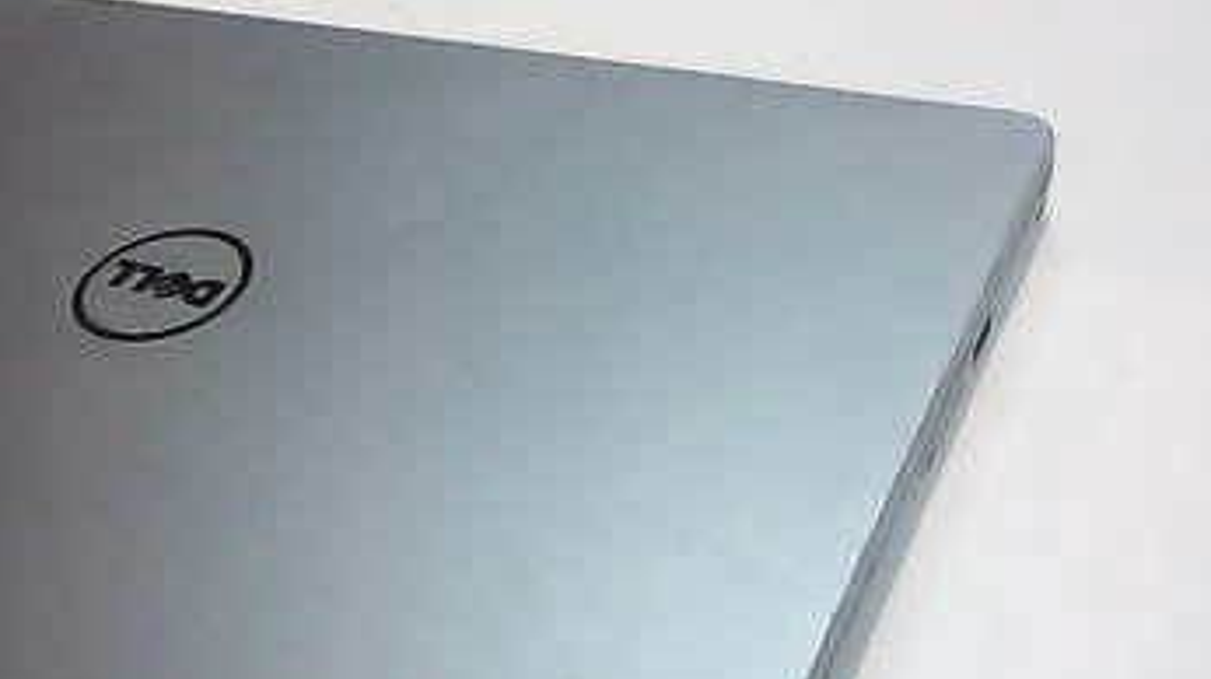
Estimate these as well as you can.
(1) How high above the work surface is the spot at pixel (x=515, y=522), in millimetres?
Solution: 22
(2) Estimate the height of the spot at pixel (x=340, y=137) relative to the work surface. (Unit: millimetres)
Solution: 23
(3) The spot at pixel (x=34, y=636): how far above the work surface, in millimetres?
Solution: 22
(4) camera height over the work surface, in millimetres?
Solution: 216
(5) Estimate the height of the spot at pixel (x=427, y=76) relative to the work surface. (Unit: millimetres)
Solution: 23
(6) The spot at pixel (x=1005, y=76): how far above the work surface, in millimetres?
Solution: 0
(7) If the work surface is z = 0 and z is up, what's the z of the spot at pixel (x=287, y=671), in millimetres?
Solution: 22
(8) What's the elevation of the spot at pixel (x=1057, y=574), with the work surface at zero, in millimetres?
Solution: 0
